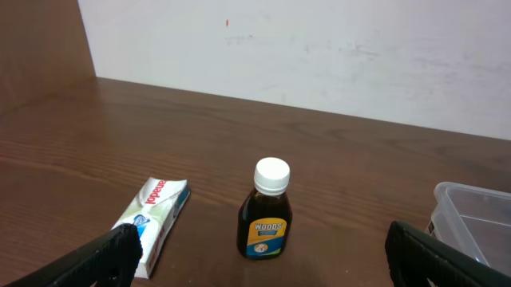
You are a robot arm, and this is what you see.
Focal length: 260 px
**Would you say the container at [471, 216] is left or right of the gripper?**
right

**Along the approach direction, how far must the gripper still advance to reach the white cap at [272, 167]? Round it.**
approx. 12 cm

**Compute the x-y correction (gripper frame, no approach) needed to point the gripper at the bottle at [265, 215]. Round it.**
right by 1 cm; down by 9 cm

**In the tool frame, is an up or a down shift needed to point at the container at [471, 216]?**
down

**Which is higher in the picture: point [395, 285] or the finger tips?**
the finger tips

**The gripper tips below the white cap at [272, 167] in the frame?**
yes

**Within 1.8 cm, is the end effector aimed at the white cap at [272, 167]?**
no

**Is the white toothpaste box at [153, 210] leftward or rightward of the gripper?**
left

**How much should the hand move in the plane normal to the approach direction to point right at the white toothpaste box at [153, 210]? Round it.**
left by 11 cm; down by 11 cm

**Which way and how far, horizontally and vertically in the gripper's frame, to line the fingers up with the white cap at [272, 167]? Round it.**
right by 1 cm; down by 4 cm

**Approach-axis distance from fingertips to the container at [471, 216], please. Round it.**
approx. 12 cm

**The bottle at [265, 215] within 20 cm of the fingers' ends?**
yes

